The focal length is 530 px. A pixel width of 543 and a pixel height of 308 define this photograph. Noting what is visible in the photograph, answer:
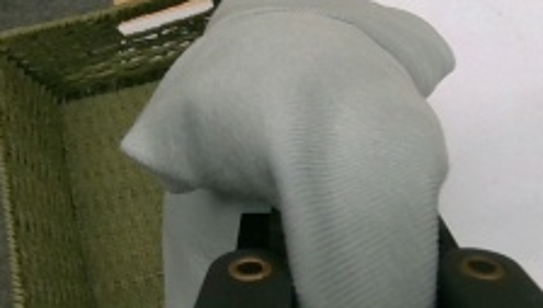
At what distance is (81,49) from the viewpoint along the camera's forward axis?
42.9 cm

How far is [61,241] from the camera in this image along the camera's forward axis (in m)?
0.420

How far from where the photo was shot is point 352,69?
0.283 feet

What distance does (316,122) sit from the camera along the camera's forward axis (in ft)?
0.262

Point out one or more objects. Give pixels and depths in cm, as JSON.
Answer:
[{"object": "basket", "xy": [25, 180], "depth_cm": 38.6}, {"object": "cloth", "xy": [311, 144], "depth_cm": 7.9}]

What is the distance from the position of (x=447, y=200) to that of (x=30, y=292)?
0.330 metres

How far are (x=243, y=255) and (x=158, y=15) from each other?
45.9 centimetres

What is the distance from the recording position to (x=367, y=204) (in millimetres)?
75

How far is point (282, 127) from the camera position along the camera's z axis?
0.081 m

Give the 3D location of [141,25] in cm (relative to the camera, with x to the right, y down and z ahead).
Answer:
(-12.3, -12.3, 50.5)

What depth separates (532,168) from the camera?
0.448 metres

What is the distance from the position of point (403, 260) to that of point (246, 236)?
0.100ft

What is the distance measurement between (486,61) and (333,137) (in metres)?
0.444

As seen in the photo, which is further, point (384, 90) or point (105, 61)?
point (105, 61)

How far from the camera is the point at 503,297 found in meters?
0.070

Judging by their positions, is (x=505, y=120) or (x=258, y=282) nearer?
(x=258, y=282)

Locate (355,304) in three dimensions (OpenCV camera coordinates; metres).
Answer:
(0.012, 0.021, 0.072)

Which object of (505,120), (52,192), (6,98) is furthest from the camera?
(505,120)
